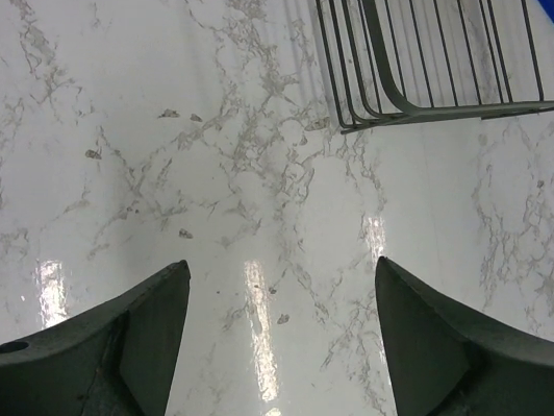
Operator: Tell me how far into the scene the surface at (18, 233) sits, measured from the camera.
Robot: 26.9cm
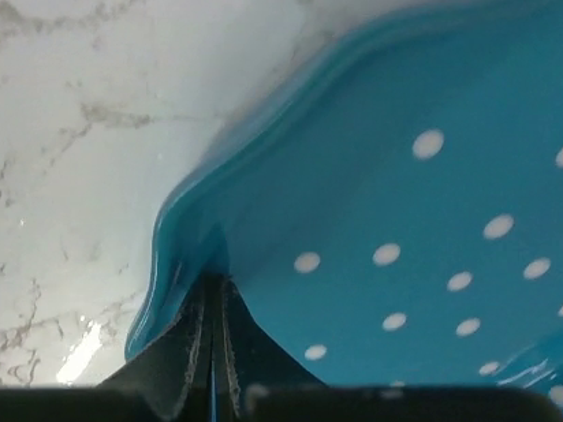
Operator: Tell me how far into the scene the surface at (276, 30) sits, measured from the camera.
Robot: 11.7cm
